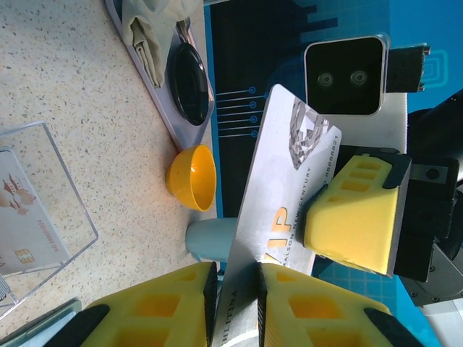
Q: Would translating the gripper in the image's +x direction increase its horizontal distance from the cloth near (x=150, y=21)? Format: JSON
A: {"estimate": true}
Q: In this gripper-camera shot, is the yellow bowl near (x=197, y=178) positioned within 66 centimeters of the fingertips, measured point to point? Format: JSON
A: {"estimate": true}
Q: The cloth near (x=150, y=21) stays where it is. Does the yellow bowl near (x=197, y=178) need to move up or down in the image to get there? Format: JSON
A: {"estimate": "up"}
Q: Would a 20 centimeters advance along the gripper axis leave the fingertips short of the level of the cloth near (x=150, y=21)? Format: JSON
A: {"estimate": true}
